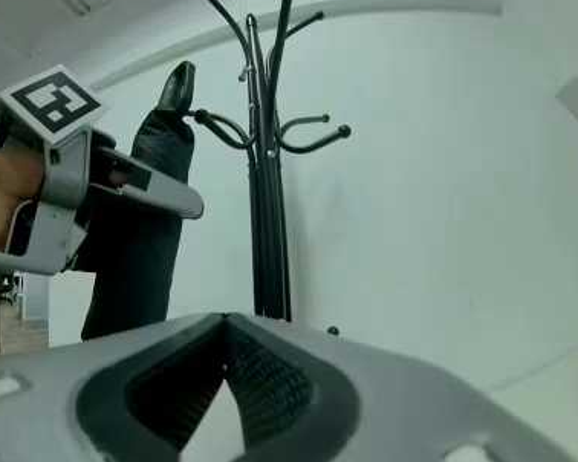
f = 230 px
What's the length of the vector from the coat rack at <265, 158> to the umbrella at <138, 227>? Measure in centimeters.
Estimated: 24.2 centimeters.
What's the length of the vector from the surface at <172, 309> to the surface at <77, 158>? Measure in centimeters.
Estimated: 67.4 centimeters.
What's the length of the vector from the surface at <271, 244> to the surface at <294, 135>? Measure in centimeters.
Estimated: 50.0 centimeters.
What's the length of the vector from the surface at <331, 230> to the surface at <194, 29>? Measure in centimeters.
Estimated: 117.9 centimeters.
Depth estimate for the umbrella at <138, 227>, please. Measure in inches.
I'd estimate 6.7 inches.
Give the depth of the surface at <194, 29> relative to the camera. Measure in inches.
The surface at <194, 29> sits about 33.3 inches away.
